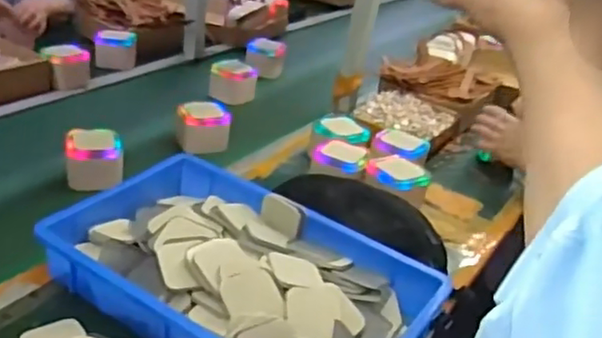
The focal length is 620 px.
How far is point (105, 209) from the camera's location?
0.820 metres

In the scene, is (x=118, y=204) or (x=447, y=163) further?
(x=447, y=163)

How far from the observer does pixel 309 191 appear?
36.65 inches

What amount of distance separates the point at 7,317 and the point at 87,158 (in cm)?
33.2

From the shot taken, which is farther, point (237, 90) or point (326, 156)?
point (237, 90)

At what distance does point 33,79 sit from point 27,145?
0.667 ft

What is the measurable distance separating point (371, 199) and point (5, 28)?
1009mm

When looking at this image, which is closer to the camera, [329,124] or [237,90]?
[329,124]

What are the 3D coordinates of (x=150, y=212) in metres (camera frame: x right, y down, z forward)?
(-0.203, 0.059, 0.815)

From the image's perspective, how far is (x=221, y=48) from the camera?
176.4 cm

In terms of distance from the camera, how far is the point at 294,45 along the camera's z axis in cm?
186.4

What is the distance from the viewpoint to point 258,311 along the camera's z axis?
678 millimetres

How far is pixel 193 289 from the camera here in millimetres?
716

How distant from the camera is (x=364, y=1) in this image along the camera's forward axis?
1.314m

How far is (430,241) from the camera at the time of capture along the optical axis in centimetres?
94.1

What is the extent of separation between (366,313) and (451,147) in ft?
2.337

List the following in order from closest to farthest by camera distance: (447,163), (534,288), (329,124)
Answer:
(534,288) < (329,124) < (447,163)

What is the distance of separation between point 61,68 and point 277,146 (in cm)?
50.1

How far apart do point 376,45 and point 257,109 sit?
48.1cm

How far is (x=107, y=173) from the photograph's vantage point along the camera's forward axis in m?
0.977

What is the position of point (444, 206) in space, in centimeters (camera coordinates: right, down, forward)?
(24.8, 6.8, 112.9)

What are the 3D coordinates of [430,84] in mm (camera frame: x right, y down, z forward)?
(301, -199, 1544)

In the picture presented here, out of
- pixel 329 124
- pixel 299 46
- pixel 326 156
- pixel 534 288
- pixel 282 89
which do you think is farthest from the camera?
pixel 299 46
